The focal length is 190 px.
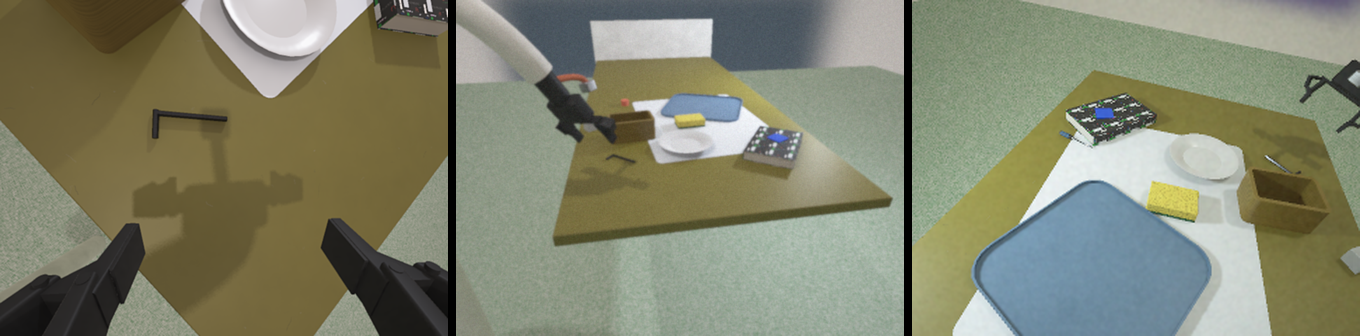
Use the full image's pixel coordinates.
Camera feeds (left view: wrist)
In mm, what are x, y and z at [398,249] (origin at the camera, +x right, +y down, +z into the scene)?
(1341, 629, 1437)

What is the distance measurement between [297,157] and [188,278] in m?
0.195

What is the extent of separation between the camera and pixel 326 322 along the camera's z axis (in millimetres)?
1241

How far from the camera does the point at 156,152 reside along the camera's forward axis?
8.08 inches

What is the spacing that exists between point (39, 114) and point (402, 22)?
1.668 ft

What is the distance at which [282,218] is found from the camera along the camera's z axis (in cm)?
23.4

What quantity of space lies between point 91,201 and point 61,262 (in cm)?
69.4

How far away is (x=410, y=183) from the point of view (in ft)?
0.954

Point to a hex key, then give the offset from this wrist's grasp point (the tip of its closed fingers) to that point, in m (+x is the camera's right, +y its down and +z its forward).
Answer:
(180, 116), offset (-0.055, -0.097, 0.102)

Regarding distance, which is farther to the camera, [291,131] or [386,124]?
[386,124]

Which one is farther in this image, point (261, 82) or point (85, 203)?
point (261, 82)

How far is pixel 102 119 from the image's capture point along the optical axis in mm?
195

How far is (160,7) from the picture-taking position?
0.205 m

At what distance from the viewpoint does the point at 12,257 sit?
88.3 centimetres

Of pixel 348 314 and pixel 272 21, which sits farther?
pixel 348 314

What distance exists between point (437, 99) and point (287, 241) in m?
0.370

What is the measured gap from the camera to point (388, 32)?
308 mm

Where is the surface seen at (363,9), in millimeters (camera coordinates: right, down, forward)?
(224, -254, 299)

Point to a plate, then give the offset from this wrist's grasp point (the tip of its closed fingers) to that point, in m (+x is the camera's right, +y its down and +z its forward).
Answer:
[285,23], offset (0.079, -0.237, 0.149)
